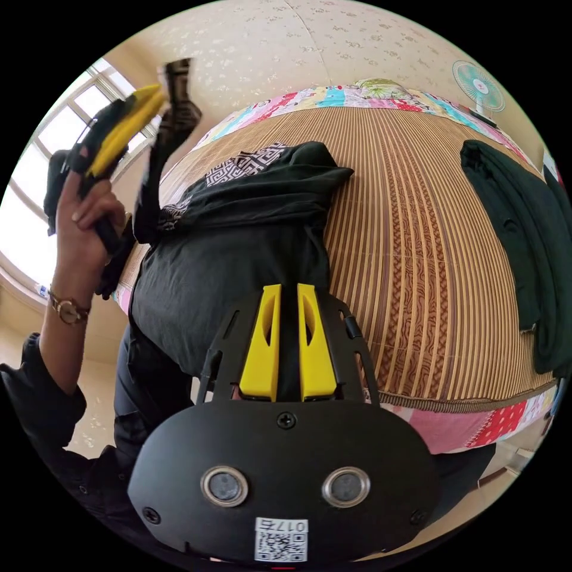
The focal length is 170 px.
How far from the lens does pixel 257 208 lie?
25.4 centimetres

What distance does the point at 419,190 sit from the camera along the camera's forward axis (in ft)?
0.628

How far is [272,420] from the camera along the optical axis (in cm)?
4.4

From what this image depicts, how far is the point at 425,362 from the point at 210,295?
283 millimetres

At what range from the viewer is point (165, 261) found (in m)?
0.323

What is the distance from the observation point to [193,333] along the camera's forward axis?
0.226 metres

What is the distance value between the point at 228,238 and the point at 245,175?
18.5 centimetres

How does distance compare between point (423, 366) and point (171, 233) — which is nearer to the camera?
point (423, 366)

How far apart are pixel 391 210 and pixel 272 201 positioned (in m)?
0.182

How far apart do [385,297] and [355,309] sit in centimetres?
3.7

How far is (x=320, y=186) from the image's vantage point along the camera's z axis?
224 mm

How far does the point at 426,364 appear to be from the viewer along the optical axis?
122mm

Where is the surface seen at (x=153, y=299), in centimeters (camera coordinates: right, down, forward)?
(-28.6, 1.6, 29.4)

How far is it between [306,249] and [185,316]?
213 mm

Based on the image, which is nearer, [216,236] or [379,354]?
[379,354]

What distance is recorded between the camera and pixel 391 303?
0.529ft

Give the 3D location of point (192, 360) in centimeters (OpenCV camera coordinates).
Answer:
(-15.0, 10.8, 22.8)

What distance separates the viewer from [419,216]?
7.06 inches

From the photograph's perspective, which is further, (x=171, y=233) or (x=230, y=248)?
(x=171, y=233)

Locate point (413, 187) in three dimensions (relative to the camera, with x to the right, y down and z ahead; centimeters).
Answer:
(21.1, -17.3, 19.8)

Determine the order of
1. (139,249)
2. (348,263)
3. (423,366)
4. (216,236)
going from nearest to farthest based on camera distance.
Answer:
(423,366) < (348,263) < (216,236) < (139,249)

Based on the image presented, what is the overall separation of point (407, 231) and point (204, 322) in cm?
31.1

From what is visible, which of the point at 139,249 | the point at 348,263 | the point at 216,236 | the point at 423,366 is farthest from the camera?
the point at 139,249
